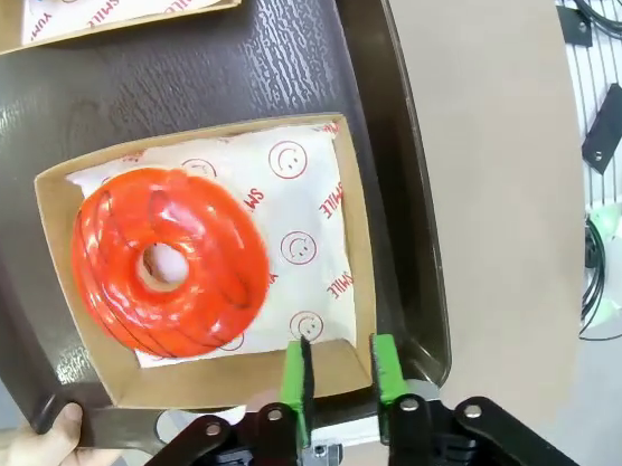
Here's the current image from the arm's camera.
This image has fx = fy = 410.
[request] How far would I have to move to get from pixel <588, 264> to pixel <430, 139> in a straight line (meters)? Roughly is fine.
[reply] 0.38 m
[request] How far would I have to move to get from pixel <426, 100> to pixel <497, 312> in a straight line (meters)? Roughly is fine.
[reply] 0.29 m
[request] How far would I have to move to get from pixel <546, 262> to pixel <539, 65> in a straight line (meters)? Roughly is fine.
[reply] 0.26 m
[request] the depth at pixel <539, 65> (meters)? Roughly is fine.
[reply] Pixel <539, 65> sits about 0.42 m away.
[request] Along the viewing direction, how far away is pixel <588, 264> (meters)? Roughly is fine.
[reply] 0.56 m or so.
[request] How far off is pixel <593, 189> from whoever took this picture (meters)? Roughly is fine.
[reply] Depth: 0.58 m.
